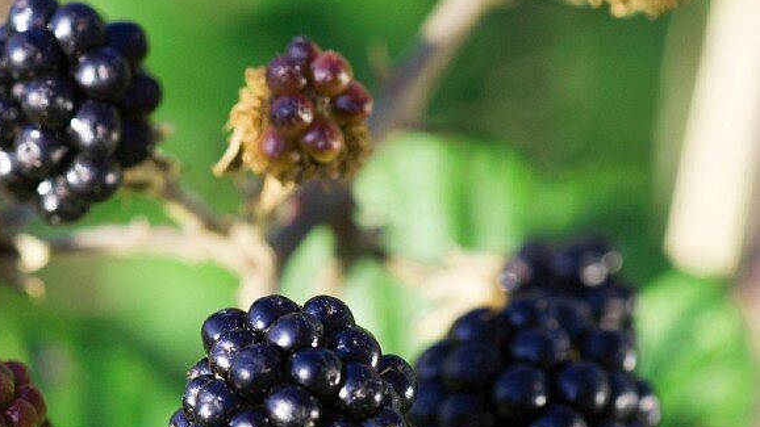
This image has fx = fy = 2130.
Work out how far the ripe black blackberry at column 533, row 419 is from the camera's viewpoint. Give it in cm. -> That's 14.9 centimeters.
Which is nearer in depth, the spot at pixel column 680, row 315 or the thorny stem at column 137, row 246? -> Looks like the thorny stem at column 137, row 246.
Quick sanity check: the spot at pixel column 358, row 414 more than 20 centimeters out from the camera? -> no
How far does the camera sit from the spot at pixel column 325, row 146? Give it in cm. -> 13.7 centimeters.
